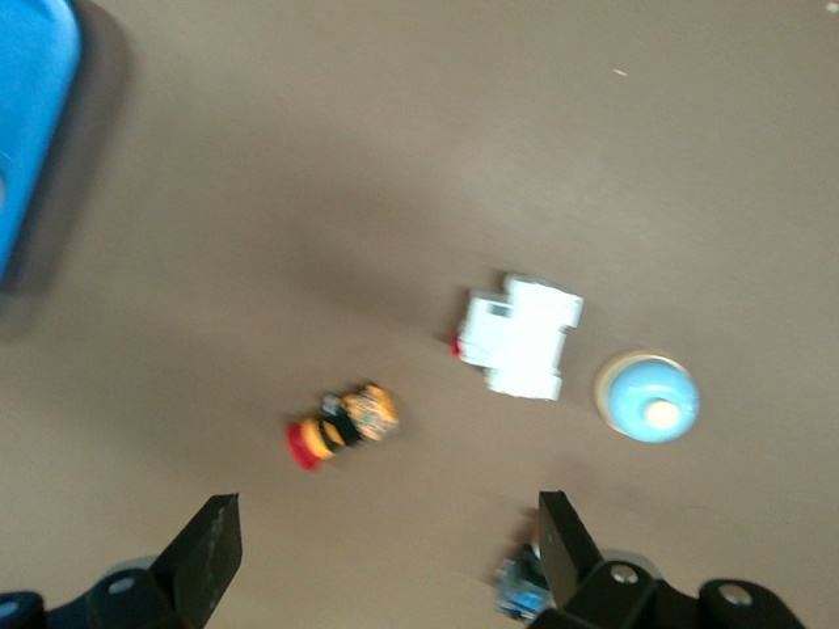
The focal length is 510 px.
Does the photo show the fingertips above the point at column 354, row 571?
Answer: Yes
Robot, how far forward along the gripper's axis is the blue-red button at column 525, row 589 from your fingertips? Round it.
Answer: 19cm
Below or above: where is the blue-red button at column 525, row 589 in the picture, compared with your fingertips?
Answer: Below
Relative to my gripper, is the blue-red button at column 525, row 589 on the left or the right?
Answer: Right
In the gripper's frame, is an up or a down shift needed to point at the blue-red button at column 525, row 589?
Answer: Down
